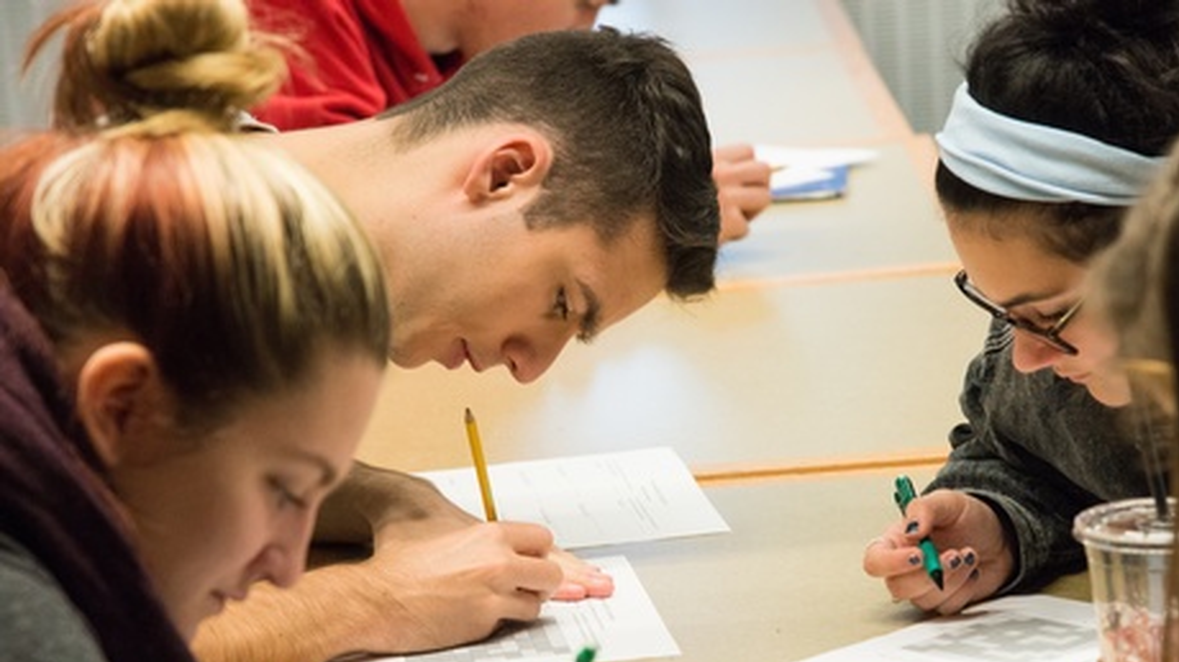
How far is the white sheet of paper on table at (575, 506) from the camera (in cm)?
312.7
